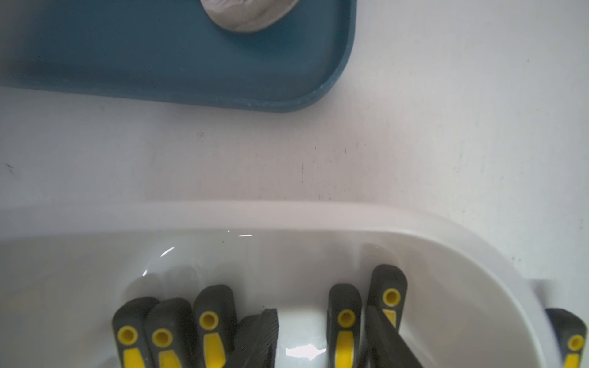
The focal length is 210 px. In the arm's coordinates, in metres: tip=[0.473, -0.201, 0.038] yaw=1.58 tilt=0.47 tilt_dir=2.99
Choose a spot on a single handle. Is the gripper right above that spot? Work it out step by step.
Single handle: pixel (345, 318)
Spot straight below the gripper: (304, 292)
Gap right in the image ≈ 0.017 m
Gap up in the image ≈ -0.003 m
Image right, in the arm's axes = (cos(yaw), sin(yaw)) = (cos(1.58), sin(1.58)) = (-0.009, 1.000)
Image up, in the arm's axes = (-sin(yaw), cos(yaw)) = (-1.000, -0.009)
Move = gap right · image right + gap up · image up = 0.017 · (-0.009, 1.000) + (-0.003) · (-1.000, -0.009) = (0.003, 0.017) m
New position = tip + move = (0.473, -0.201) + (0.003, 0.017) = (0.476, -0.184) m
Length of the move = √(0.003² + 0.017²) = 0.017 m
Lined up (within 0.02 m)? 0.017 < 0.02, so yes
